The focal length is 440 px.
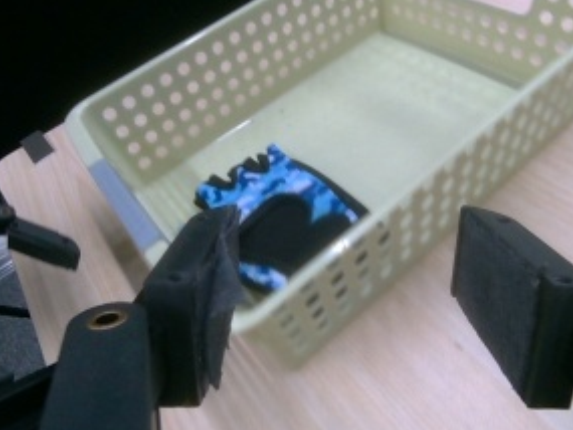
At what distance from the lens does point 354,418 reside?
213 mm

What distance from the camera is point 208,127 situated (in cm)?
35.0

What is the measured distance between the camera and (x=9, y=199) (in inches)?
15.03

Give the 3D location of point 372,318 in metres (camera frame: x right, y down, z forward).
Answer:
(0.048, 0.057, 0.240)

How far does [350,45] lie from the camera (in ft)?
1.266

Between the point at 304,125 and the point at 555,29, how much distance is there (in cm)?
18.4

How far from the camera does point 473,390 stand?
20.7 centimetres

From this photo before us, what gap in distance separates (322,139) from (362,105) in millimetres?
46

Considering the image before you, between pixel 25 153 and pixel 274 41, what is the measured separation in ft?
0.849

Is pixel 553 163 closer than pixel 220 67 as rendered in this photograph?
Yes

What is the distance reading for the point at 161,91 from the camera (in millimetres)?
313

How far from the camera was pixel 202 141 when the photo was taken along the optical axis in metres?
0.353

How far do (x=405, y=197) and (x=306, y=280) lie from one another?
55mm

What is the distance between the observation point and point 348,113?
342 millimetres

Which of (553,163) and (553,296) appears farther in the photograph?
(553,163)

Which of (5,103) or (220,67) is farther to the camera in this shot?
(5,103)

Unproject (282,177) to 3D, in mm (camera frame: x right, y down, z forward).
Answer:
(-2, -24, 286)
